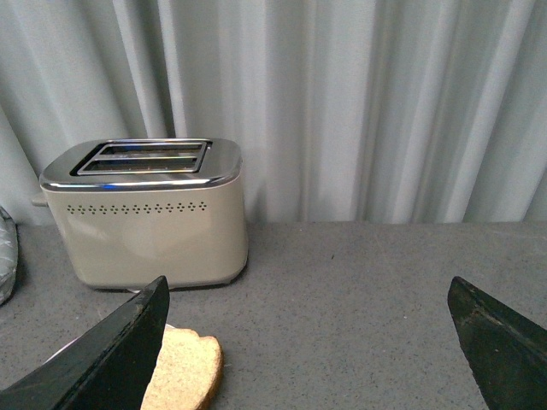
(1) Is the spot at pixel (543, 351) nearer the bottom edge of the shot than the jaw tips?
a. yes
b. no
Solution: a
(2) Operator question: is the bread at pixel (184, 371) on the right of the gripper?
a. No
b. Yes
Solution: a
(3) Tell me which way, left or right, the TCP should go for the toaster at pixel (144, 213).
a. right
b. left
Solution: b
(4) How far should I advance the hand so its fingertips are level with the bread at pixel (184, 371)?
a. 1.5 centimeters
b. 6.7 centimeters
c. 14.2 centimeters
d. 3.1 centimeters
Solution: c
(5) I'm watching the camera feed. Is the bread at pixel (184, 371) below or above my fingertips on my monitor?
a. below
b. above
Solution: a
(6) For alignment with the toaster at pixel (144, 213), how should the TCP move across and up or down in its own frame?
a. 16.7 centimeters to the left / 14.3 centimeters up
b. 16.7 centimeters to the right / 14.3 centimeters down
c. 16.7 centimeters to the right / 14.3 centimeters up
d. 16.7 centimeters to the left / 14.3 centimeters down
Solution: d
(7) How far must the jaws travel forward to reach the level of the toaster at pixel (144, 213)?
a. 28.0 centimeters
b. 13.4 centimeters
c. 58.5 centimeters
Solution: a
